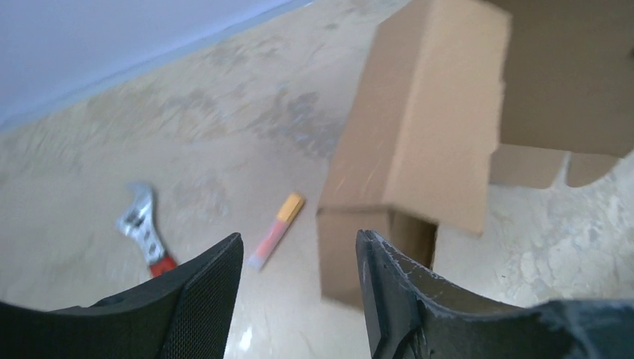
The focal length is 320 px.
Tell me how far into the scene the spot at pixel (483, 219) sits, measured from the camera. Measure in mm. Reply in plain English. Along the camera's viewing axis, the spot at pixel (483, 219) is 181 mm out.
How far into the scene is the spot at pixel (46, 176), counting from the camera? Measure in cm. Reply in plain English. The spot at pixel (46, 176) sits 46.6 cm from the camera.
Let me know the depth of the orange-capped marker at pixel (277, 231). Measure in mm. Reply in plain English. In this image, the depth of the orange-capped marker at pixel (277, 231) is roughly 443 mm.
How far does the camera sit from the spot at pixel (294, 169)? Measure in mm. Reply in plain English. From where the picture was taken, the spot at pixel (294, 169) is about 491 mm away.
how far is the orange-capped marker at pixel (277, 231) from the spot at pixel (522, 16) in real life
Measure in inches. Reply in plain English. As the crow flies, the spot at pixel (522, 16) to the orange-capped marker at pixel (277, 231) is 13.9 in.
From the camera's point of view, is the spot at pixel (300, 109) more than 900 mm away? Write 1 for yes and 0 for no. 0
